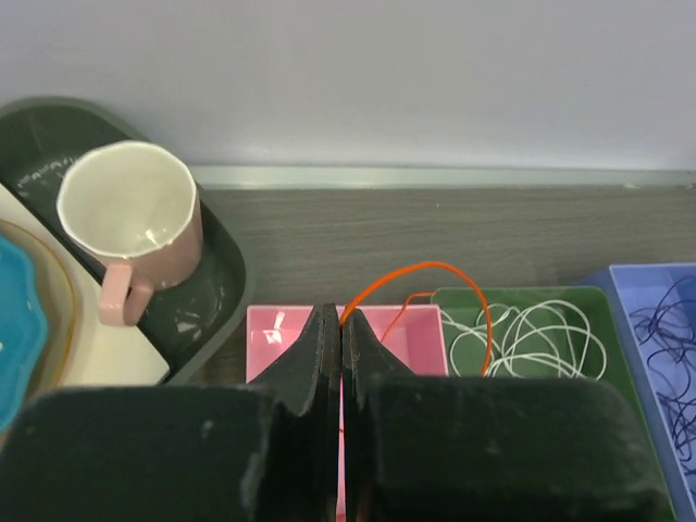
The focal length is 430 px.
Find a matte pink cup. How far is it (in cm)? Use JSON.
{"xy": [128, 206], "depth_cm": 32.6}
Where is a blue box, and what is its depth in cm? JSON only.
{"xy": [634, 287], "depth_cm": 47.5}
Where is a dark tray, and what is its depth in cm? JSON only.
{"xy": [189, 318], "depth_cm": 36.1}
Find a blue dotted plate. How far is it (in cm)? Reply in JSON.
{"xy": [23, 318], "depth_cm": 27.4}
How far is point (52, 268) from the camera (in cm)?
30.1
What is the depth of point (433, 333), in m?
0.34
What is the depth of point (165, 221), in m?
0.35
